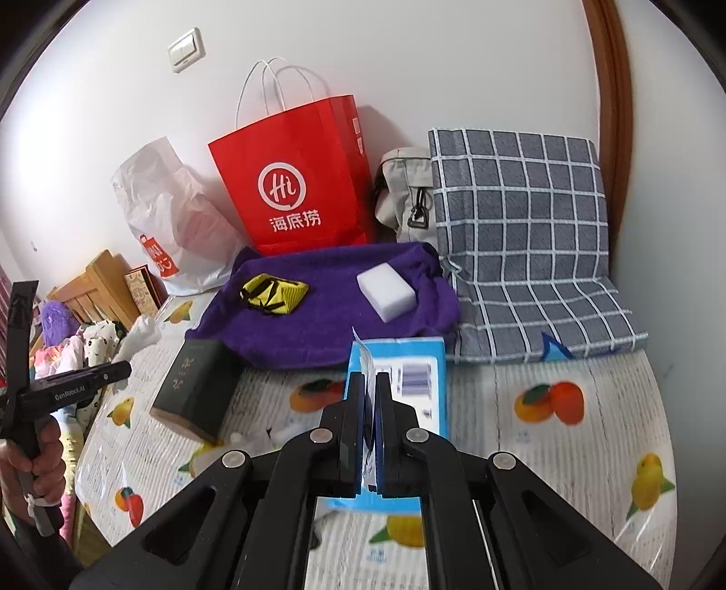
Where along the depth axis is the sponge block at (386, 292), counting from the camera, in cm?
about 35.3 centimetres
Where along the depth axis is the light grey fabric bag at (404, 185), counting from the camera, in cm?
about 39.4 centimetres
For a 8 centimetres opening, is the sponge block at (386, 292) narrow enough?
yes
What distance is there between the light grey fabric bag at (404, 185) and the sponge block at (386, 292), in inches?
about 6.9 inches
